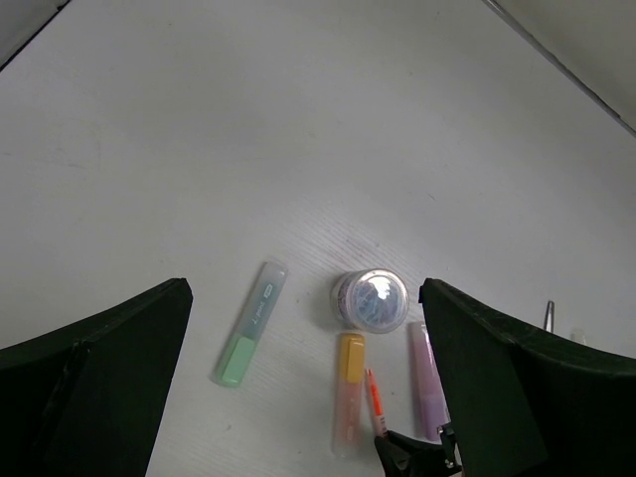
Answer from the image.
Question: distance gripper fingertips→the green marker? Roughly is fine.
Answer: Approximately 22 cm.

